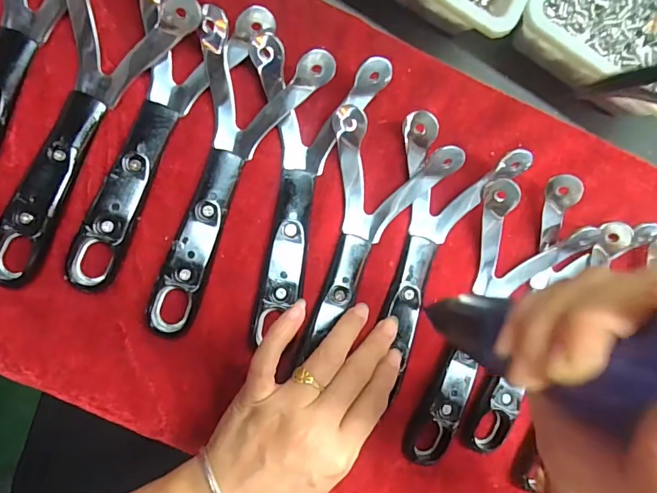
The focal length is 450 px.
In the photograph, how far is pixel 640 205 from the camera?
358mm

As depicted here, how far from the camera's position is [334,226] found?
308 mm

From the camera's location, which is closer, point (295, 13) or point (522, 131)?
point (295, 13)

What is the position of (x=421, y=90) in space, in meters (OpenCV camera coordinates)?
(0.065, -0.110, 0.317)

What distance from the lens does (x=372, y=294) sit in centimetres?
31.0

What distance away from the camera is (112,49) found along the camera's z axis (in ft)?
0.903

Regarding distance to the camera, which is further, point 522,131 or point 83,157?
point 522,131

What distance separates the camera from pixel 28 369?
0.274m

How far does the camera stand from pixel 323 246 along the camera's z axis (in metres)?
0.305

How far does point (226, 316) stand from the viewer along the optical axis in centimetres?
28.9

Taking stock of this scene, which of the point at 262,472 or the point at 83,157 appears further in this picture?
the point at 83,157

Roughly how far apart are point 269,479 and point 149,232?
0.165m

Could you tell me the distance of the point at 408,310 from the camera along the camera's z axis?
1.020ft

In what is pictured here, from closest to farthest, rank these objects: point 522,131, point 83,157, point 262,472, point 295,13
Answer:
point 262,472
point 83,157
point 295,13
point 522,131

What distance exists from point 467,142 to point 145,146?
0.726 feet

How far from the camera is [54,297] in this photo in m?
0.269

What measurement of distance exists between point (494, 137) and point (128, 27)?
26.0cm

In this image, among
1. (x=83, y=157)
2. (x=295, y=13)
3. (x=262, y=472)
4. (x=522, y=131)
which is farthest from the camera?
(x=522, y=131)

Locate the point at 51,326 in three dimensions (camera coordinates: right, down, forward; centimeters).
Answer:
(-17.4, 5.0, 27.1)

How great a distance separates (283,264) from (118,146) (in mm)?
129

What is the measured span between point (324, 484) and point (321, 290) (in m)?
0.117

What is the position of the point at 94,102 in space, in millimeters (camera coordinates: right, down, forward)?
(-149, -91, 276)

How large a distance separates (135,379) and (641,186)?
400 millimetres
